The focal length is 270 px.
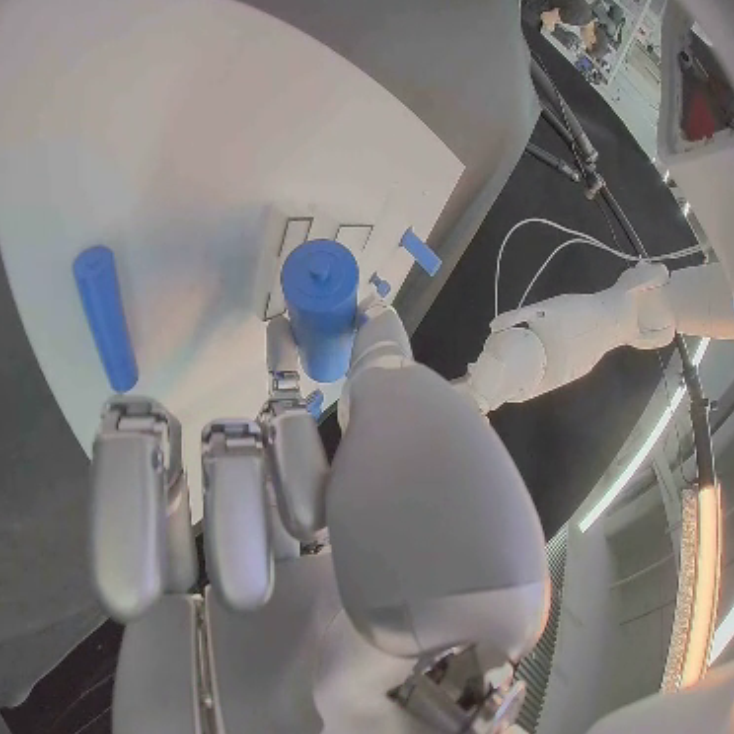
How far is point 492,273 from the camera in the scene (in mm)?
715

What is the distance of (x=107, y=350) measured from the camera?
6.7 centimetres

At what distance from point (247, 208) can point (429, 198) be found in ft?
0.705

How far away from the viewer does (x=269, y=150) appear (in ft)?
0.313

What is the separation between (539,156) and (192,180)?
78.8cm

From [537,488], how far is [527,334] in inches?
32.77

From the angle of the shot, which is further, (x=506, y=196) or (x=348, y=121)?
(x=506, y=196)

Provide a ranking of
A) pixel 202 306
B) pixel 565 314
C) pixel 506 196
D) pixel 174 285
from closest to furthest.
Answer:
pixel 174 285
pixel 202 306
pixel 565 314
pixel 506 196

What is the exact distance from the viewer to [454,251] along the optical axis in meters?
0.584

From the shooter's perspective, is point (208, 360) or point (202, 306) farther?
point (208, 360)

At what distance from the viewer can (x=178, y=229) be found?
8.2cm

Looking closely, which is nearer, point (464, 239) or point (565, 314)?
point (565, 314)

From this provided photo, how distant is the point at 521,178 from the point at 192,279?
0.799m

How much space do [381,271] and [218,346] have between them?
0.179 metres

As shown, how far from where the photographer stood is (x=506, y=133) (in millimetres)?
338

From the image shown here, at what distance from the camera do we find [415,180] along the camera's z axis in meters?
0.214

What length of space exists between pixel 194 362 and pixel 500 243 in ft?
2.583

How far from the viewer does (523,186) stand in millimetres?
600

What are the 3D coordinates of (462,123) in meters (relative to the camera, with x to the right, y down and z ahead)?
(0.097, -0.191, 0.213)

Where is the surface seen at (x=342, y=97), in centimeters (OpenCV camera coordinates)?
(-0.9, -10.6, 10.5)

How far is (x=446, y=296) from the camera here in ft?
2.568

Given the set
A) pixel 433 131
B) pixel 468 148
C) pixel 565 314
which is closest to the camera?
pixel 433 131

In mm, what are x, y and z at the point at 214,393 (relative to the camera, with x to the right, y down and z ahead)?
(-106, 14, 164)
